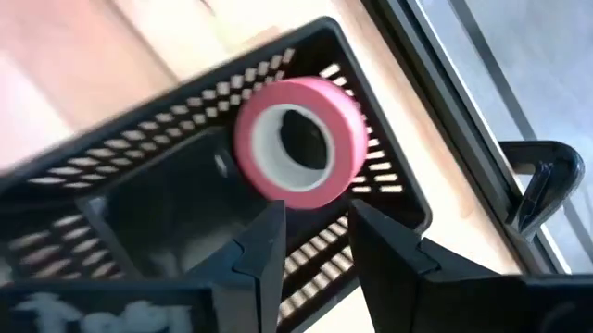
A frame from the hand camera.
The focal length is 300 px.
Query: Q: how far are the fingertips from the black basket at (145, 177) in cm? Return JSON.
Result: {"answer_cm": 10.2}
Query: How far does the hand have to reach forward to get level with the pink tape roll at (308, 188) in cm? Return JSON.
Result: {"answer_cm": 3.4}
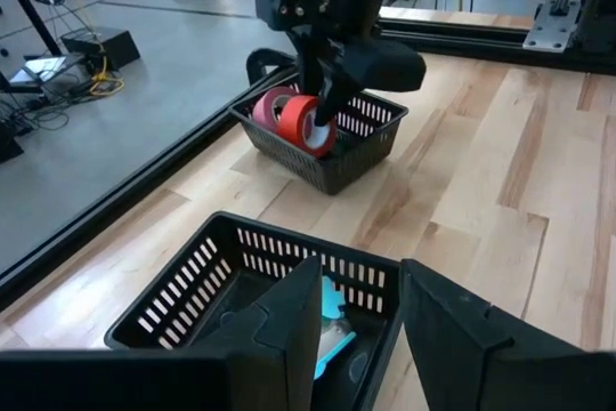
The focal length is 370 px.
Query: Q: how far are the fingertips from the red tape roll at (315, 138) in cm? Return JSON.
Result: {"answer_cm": 26.7}
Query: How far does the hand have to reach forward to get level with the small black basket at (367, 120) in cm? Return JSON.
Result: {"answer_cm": 30.1}
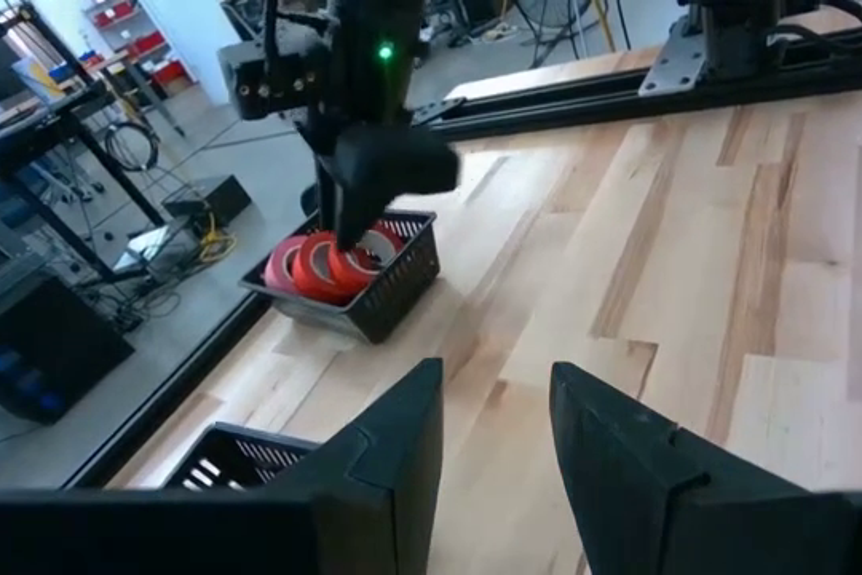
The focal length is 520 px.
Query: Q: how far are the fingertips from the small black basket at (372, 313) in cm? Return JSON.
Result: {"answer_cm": 27.6}
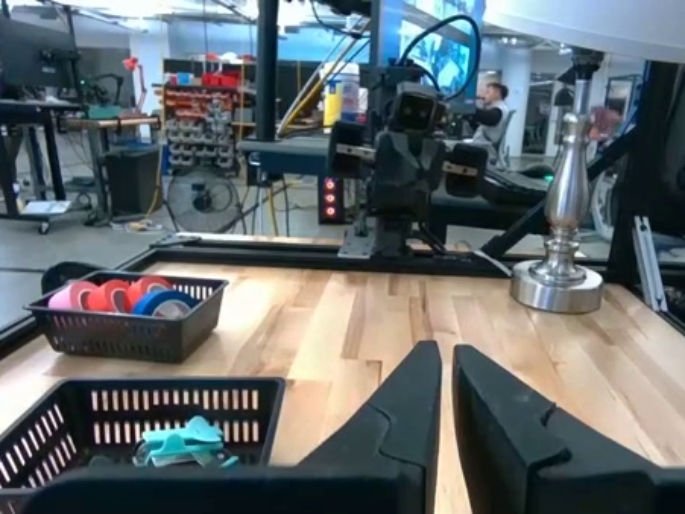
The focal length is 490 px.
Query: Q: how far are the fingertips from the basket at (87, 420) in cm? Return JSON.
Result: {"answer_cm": 28.2}
